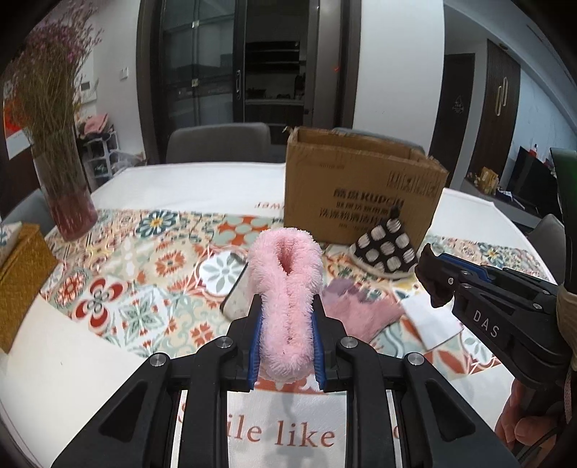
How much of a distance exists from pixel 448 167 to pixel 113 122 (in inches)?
150.13

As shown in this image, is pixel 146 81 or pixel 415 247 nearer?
pixel 415 247

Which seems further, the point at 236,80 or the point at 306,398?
the point at 236,80

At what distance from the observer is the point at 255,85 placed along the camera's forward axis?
2.815 meters

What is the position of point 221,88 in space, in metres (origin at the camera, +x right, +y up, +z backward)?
(-0.444, 1.079, -1.205)

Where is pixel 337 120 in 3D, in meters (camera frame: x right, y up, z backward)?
(0.349, 0.844, -1.309)

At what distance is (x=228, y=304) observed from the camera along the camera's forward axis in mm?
239

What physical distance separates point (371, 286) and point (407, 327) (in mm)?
76

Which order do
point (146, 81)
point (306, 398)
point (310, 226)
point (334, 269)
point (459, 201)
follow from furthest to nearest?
point (146, 81) > point (459, 201) > point (310, 226) > point (334, 269) > point (306, 398)

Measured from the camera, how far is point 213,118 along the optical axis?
1357 millimetres

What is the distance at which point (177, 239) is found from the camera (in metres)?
0.344

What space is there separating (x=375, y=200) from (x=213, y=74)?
5.015ft

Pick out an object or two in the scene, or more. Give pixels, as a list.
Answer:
- pink fuzzy band [287, 288]
- worktop [72, 360]

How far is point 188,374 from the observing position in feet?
0.200

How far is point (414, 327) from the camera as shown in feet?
0.740

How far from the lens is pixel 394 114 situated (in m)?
1.112

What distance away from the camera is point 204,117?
135.2 centimetres

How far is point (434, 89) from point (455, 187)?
1.741 meters
